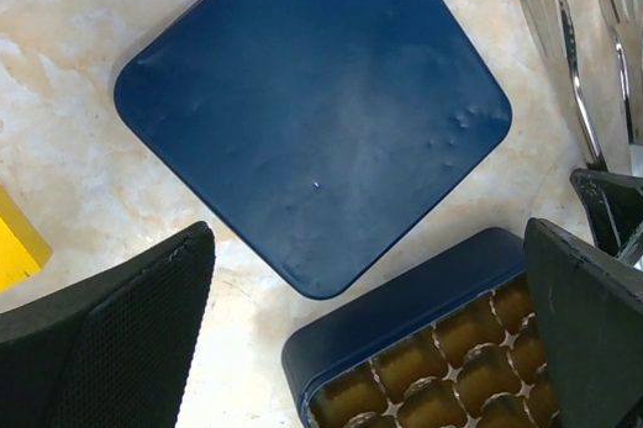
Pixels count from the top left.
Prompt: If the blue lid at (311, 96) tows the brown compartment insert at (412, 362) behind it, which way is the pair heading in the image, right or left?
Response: left

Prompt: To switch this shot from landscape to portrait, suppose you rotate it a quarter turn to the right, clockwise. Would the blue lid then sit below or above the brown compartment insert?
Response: above

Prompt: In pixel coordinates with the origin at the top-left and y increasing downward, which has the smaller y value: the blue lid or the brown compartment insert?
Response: the blue lid

